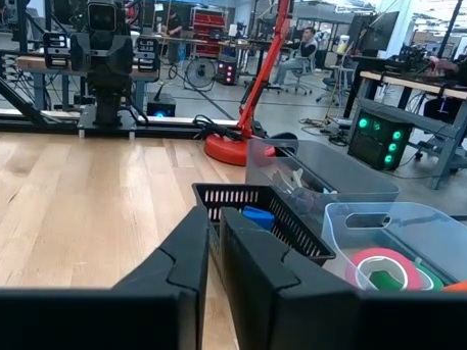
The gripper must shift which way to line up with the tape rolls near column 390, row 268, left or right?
Right
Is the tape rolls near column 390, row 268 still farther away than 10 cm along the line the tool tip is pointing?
Yes
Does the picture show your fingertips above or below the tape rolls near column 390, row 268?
Above
